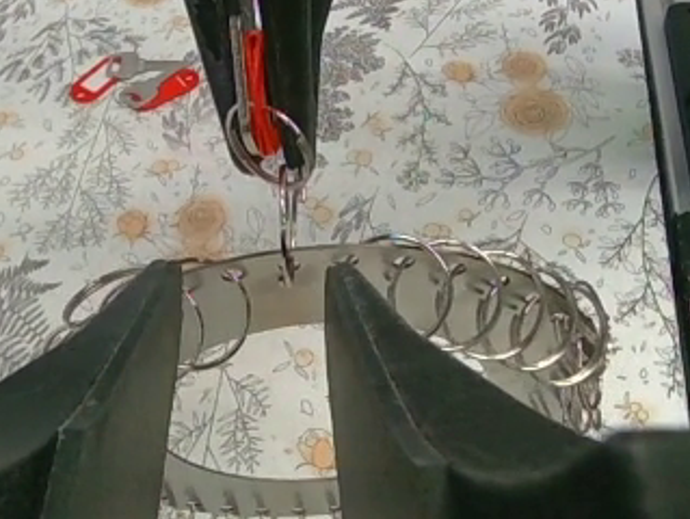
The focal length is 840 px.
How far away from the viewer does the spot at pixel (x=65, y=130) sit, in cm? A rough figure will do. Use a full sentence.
Along the camera's viewing axis, the spot at pixel (x=65, y=130) is 52 cm out.
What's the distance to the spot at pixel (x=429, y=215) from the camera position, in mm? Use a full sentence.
The spot at pixel (x=429, y=215) is at a depth of 453 mm.
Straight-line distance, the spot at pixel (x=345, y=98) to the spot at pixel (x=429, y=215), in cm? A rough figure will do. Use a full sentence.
The real-world distance between the spot at pixel (x=345, y=98) and the spot at pixel (x=429, y=215) is approximately 11 cm.
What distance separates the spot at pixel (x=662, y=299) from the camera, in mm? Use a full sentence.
The estimated depth of the spot at pixel (x=662, y=299) from the camera is 412 mm.
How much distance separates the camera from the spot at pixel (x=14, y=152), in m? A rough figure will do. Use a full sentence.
The camera sees the spot at pixel (x=14, y=152) at a depth of 0.51 m.
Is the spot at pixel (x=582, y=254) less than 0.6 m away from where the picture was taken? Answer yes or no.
Yes.
